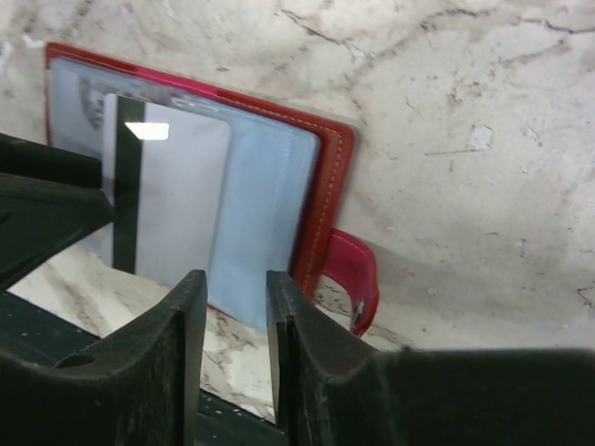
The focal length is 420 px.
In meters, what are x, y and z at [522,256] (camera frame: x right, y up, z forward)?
(0.074, -0.011, 0.146)

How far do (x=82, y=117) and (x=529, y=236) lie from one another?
0.187 meters

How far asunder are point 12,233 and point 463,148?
0.525 ft

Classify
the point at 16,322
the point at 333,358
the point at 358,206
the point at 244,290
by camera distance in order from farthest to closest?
the point at 16,322 > the point at 244,290 > the point at 358,206 > the point at 333,358

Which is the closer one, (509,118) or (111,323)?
(509,118)

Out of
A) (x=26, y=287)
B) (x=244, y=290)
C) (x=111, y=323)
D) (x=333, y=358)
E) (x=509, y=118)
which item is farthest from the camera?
(x=26, y=287)

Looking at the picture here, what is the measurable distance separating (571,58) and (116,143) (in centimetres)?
16.4

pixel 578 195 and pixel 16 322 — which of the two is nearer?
pixel 578 195

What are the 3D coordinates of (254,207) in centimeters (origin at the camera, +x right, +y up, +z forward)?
(-1.8, 0.6, 16.9)

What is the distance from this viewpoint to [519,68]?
129 mm

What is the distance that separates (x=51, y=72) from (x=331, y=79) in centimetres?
13.5

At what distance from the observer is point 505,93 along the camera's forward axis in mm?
133

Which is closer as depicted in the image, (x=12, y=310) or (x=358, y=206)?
(x=358, y=206)

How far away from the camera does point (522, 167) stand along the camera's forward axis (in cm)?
13.8

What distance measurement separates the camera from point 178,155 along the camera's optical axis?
0.565 feet

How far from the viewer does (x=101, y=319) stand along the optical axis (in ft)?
0.835

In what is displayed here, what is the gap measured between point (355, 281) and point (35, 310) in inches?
9.61

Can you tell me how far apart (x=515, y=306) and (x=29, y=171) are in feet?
0.641

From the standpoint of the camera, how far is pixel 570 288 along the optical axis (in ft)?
0.473

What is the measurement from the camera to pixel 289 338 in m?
0.088

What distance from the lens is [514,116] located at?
0.439 ft

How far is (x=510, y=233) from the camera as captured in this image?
0.478ft

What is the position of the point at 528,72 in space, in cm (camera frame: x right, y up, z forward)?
(6.7, 4.4, 12.9)
